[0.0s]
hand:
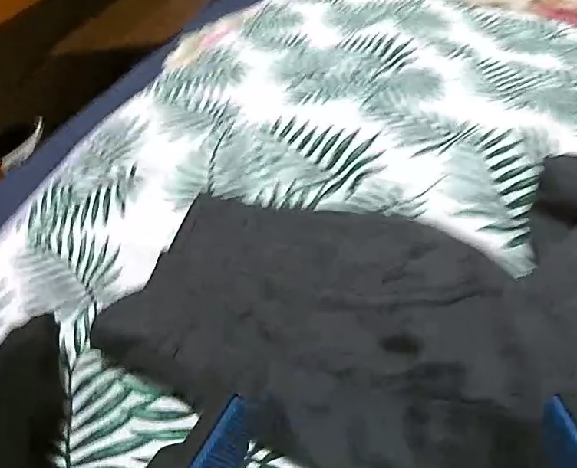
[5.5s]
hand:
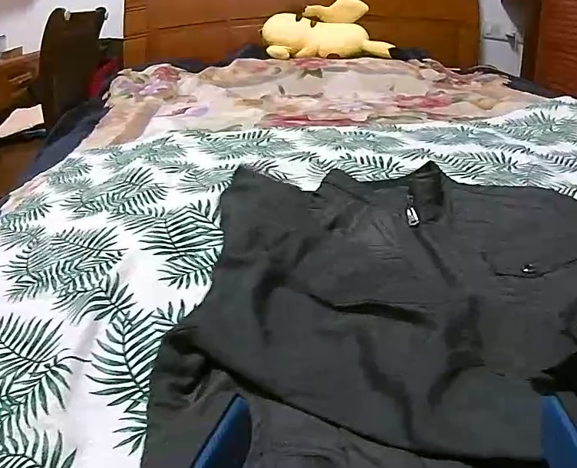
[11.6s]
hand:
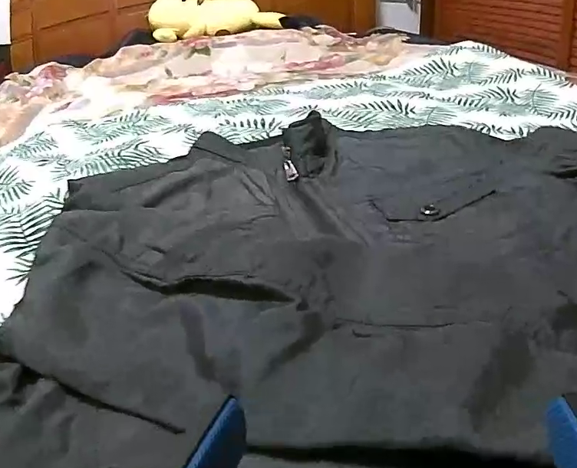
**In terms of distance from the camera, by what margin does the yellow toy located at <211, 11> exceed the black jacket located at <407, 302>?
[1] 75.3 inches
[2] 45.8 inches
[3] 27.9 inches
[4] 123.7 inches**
[2] 45.8 inches

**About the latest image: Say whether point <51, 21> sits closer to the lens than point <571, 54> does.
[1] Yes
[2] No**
[2] No

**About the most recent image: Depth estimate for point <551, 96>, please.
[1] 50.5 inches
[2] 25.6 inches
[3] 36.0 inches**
[2] 25.6 inches

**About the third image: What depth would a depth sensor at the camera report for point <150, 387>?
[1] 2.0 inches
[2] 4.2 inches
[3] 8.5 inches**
[3] 8.5 inches

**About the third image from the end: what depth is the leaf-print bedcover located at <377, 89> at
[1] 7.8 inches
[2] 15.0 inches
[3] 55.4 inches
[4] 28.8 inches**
[2] 15.0 inches

